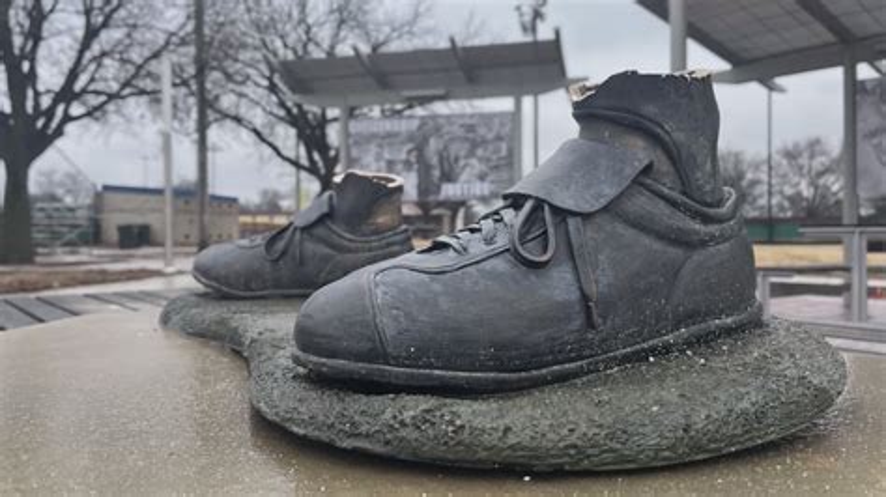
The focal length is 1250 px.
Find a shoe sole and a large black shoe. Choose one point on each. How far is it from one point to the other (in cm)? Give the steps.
Shoe sole: at (529, 374), depth ≈ 82.4 cm
Large black shoe: at (561, 260), depth ≈ 85.0 cm
Offset in the image plane ≈ 7.8 cm
Depth offset = 85.0 − 82.4 = 2.6 cm
Distance = √(offset in the image plane² + depth offset²) = √(7.8² + 2.6²) = 8.2 cm
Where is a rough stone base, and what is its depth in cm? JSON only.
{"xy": [554, 413], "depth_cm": 78.8}
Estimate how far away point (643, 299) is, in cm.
86.1
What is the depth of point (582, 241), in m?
0.850
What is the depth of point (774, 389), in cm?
82.4
